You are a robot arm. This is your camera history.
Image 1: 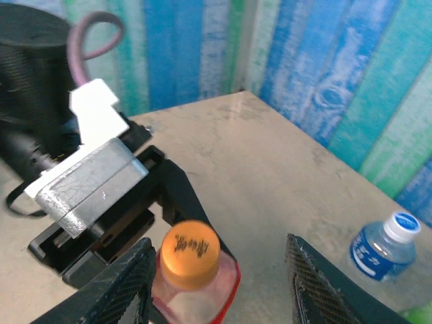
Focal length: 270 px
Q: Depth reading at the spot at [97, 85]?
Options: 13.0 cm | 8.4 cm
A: 13.0 cm
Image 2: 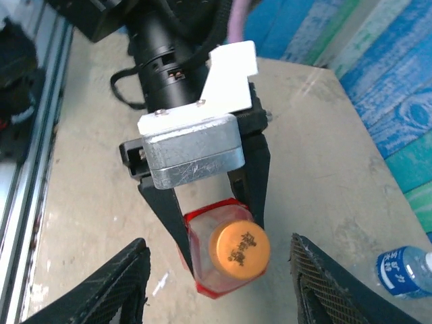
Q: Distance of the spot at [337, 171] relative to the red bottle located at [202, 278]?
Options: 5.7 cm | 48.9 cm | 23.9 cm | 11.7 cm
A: 48.9 cm
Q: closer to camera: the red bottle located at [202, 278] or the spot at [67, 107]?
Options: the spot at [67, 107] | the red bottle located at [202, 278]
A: the red bottle located at [202, 278]
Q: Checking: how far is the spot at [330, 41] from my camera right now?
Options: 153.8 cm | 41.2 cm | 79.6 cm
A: 79.6 cm
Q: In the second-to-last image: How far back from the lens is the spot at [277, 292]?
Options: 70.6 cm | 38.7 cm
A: 38.7 cm
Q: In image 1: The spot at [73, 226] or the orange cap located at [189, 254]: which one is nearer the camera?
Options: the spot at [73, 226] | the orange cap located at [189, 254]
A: the spot at [73, 226]
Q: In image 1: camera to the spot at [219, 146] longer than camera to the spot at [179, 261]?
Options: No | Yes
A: Yes
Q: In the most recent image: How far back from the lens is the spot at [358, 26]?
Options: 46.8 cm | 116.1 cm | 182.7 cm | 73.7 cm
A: 73.7 cm
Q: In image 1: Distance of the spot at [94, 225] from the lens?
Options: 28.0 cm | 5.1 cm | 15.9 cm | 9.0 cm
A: 15.9 cm
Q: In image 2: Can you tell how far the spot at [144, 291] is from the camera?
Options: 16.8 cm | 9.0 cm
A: 9.0 cm
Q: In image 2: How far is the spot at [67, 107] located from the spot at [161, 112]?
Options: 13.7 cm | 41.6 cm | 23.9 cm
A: 41.6 cm
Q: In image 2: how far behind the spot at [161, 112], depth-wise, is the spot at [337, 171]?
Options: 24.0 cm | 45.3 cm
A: 45.3 cm
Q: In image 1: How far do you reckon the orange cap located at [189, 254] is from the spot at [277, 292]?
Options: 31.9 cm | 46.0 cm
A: 31.9 cm
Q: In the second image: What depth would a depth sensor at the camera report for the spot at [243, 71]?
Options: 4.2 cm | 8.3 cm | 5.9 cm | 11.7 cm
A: 11.7 cm
